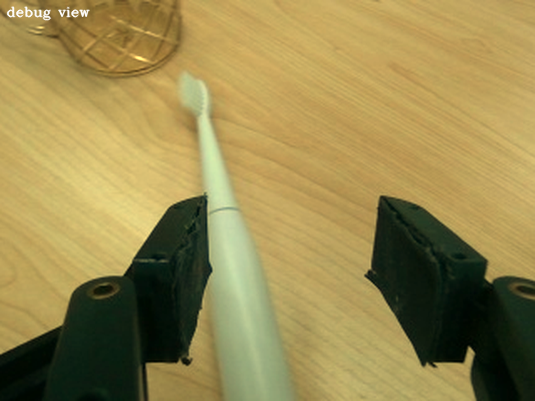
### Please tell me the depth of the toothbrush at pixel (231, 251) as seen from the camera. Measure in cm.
around 14.9 cm

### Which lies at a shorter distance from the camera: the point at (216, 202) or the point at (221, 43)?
the point at (216, 202)

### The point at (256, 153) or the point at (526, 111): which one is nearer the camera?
the point at (256, 153)

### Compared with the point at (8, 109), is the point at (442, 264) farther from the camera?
no

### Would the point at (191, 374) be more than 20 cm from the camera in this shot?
no

